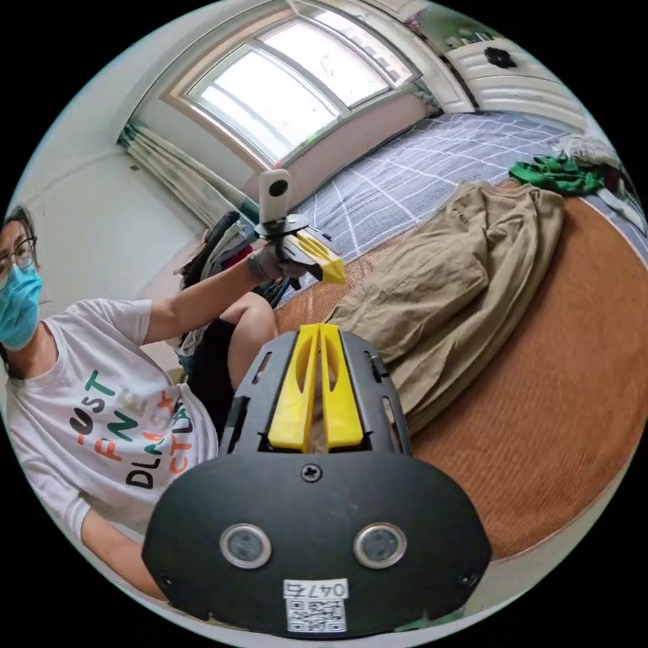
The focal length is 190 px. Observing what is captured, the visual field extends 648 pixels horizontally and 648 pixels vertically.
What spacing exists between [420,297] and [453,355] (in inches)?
4.32

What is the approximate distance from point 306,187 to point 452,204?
189.3cm

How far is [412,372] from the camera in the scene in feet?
0.766

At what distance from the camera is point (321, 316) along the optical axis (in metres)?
0.461

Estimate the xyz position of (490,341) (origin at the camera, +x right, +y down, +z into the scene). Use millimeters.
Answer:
(202, 14, 187)

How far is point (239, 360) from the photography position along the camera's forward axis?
0.424 m

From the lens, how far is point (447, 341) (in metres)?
0.217

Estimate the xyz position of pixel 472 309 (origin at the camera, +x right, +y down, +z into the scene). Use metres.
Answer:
(0.200, -0.029, 0.218)

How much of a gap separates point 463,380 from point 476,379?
0.081ft

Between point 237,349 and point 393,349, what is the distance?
0.356 meters

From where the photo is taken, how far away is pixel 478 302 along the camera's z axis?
0.215 metres

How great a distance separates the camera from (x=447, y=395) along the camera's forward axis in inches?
7.87

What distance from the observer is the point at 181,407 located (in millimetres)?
348

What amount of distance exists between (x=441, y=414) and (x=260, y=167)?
7.697ft

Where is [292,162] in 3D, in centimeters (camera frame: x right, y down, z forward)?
(-35.7, -171.1, 148.5)

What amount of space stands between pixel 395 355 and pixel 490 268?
0.682ft

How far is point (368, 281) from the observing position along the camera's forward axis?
389 millimetres

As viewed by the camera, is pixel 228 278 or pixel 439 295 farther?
pixel 228 278

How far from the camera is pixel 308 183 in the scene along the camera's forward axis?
167.0 centimetres
